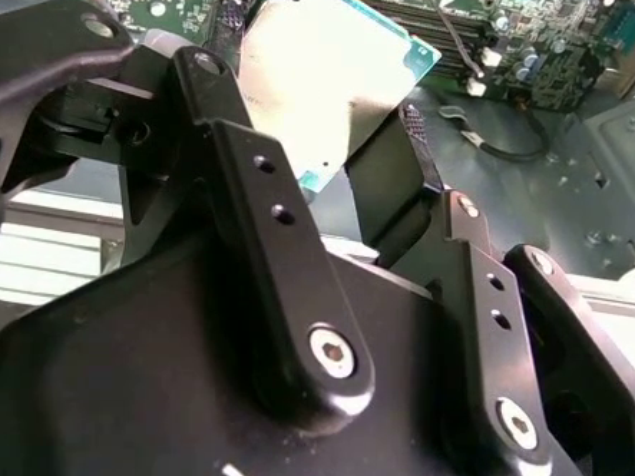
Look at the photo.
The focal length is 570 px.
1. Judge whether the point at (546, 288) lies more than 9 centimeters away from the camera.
yes
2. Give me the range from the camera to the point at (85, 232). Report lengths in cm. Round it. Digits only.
22
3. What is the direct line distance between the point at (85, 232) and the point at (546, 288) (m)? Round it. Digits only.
0.17
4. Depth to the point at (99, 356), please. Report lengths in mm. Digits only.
61
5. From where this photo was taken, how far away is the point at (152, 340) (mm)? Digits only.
66
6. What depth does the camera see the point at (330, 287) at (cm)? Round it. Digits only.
8
